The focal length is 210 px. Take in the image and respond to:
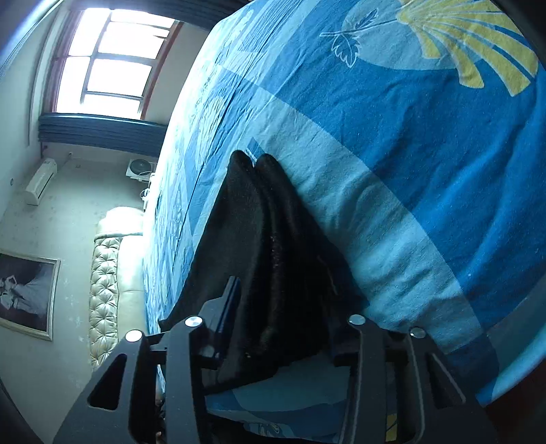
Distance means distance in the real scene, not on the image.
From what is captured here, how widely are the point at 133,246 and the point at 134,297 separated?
49.4 centimetres

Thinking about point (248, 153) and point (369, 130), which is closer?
point (369, 130)

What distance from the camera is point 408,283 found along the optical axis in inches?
3.11

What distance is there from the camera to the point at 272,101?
173 millimetres

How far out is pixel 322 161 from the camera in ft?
0.405

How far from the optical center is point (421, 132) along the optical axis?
0.074m

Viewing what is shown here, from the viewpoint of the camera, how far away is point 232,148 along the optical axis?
0.231 metres

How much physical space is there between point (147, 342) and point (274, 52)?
0.285 meters

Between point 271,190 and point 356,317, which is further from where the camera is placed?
point 271,190

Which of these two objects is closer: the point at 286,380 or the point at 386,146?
the point at 386,146

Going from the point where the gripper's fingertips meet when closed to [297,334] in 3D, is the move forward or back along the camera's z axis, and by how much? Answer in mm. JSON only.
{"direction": "back", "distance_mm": 21}

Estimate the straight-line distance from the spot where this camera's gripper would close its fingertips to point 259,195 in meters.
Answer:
0.064

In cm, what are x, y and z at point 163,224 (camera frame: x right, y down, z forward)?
(-41.0, -1.9, 68.7)

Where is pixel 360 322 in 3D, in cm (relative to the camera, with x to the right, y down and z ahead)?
(3.4, 3.8, 7.4)

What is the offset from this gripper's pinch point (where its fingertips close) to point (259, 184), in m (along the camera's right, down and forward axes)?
(-0.013, -0.070, 0.023)

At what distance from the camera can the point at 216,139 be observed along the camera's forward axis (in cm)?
28.6

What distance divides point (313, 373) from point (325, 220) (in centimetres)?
10.0

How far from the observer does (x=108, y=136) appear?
1.933m

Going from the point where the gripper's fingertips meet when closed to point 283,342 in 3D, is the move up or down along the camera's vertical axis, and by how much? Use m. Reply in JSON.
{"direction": "down", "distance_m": 0.028}

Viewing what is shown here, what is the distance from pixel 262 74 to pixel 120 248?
6.307 ft

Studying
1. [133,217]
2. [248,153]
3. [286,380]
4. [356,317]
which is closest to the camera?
[356,317]

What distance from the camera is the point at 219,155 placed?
0.265 metres

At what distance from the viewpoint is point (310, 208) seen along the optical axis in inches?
5.12

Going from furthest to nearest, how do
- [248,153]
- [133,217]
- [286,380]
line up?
[133,217] > [248,153] > [286,380]

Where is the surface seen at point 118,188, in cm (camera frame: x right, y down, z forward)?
(-204.7, -53.8, 212.7)

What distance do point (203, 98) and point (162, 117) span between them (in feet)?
8.582
